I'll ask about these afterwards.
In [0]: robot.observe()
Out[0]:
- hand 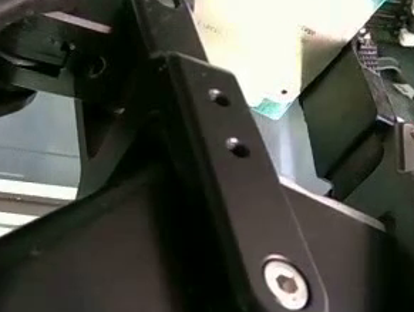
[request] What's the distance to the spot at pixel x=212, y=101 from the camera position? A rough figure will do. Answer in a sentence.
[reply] The photo places the spot at pixel x=212, y=101 at a depth of 9 cm.
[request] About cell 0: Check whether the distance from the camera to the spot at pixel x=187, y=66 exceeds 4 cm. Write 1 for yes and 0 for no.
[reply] 1
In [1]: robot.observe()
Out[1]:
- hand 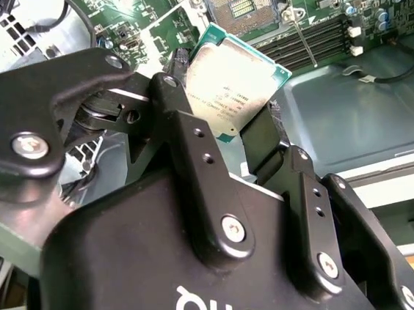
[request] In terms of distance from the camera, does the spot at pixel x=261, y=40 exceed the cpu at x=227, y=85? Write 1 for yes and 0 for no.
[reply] 1
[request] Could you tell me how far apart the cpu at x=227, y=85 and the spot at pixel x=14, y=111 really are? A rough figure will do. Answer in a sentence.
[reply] From the cpu at x=227, y=85 to the spot at pixel x=14, y=111 it is 10 cm.
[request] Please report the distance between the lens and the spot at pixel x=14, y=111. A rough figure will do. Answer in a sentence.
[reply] The distance between the camera and the spot at pixel x=14, y=111 comes out to 7 cm.
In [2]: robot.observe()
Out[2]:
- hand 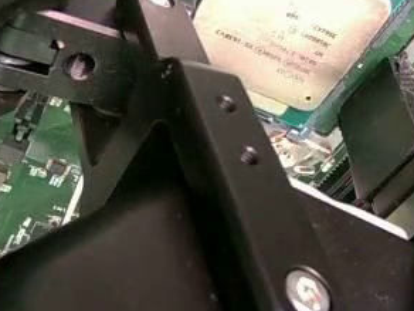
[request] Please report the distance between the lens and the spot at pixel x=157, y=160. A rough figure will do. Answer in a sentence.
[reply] The camera is separated from the spot at pixel x=157, y=160 by 10 cm.
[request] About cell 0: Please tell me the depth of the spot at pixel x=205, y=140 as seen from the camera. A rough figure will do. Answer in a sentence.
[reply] The depth at the spot at pixel x=205, y=140 is 8 cm.
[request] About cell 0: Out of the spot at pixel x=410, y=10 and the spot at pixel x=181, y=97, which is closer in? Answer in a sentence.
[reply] From the camera's viewpoint, the closer of the spot at pixel x=410, y=10 and the spot at pixel x=181, y=97 is the spot at pixel x=181, y=97.
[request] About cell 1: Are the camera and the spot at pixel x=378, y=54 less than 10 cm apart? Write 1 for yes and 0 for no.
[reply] 0
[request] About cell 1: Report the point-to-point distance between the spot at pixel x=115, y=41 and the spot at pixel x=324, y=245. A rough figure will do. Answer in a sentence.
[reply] The spot at pixel x=115, y=41 and the spot at pixel x=324, y=245 sit about 28 cm from each other.
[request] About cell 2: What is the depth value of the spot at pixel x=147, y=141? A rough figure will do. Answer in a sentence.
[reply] The distance from the camera to the spot at pixel x=147, y=141 is 10 cm.
